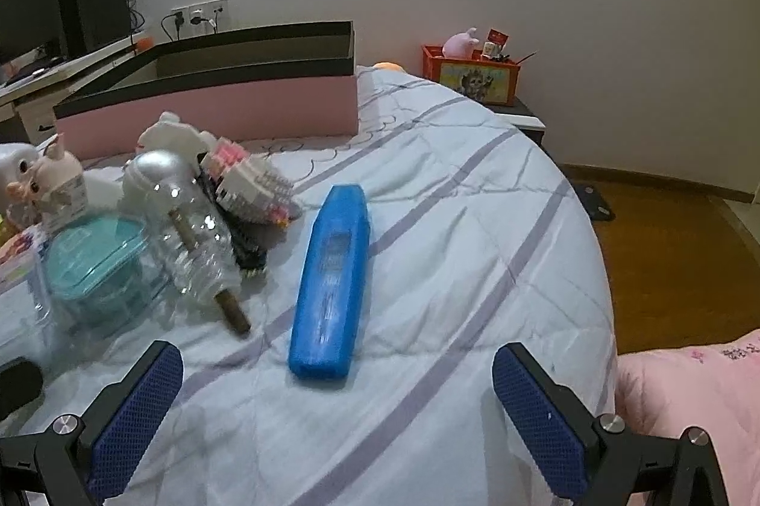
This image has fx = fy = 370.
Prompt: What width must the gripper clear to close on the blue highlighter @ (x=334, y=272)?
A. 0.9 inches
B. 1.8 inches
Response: A.

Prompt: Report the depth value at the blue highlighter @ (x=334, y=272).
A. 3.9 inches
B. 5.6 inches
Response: B.

